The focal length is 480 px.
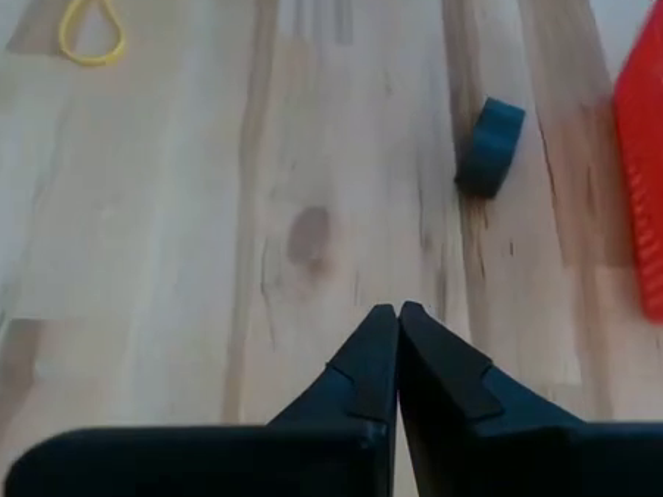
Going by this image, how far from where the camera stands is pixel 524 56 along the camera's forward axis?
244mm

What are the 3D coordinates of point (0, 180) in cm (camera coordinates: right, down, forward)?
(-13.9, -2.9, 20.6)

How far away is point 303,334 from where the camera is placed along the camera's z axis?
0.187m

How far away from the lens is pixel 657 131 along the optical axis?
18.6 cm

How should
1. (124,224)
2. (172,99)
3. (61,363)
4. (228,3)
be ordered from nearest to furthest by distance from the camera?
1. (61,363)
2. (124,224)
3. (172,99)
4. (228,3)

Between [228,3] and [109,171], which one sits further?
[228,3]

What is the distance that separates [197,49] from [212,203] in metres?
0.086

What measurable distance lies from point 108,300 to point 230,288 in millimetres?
46

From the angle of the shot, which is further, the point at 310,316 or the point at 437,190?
the point at 437,190

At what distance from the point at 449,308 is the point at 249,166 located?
0.106m

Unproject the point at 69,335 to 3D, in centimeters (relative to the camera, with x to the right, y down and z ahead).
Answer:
(-9.8, 3.3, 18.4)

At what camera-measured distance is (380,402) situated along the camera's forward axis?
0.203 ft

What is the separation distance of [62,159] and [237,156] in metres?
0.074

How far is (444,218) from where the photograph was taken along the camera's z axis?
0.207 meters

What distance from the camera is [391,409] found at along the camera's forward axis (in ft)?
0.201

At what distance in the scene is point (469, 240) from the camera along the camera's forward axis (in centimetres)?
20.4

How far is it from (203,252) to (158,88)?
87 mm

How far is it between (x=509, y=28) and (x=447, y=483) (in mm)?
252

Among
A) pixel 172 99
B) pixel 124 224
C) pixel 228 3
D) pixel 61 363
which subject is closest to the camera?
pixel 61 363

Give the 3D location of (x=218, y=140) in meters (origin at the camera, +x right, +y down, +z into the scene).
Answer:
(-0.051, -0.049, 0.217)

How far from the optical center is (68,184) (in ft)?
0.677

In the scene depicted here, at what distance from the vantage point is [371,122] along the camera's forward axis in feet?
0.737
